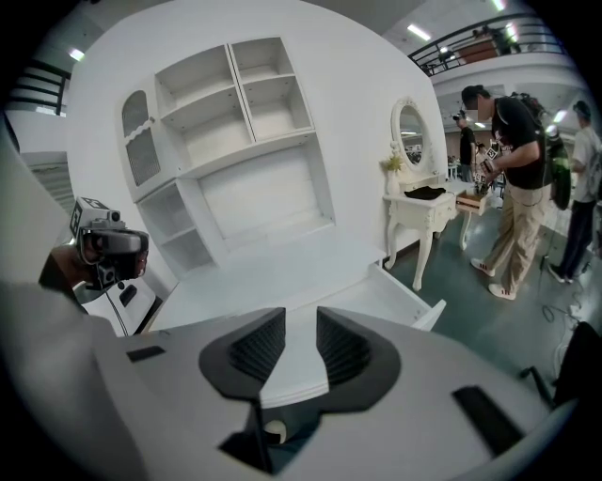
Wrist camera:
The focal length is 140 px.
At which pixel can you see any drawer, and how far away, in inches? x=400, y=293, 15.0 in
